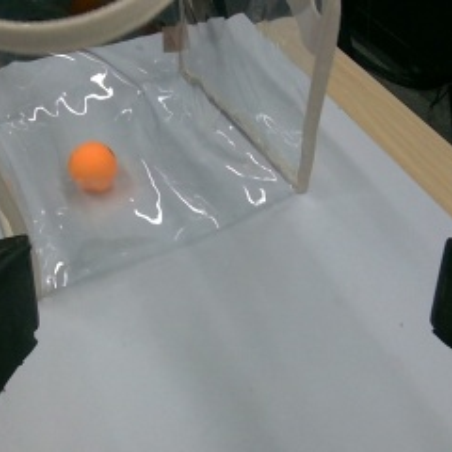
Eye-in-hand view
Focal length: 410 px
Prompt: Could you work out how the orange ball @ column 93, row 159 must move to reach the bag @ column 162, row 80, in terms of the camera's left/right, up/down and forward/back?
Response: 4.8 centimeters to the right / 10.3 centimeters up / 10.6 centimeters forward

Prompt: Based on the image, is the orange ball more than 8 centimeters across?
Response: No

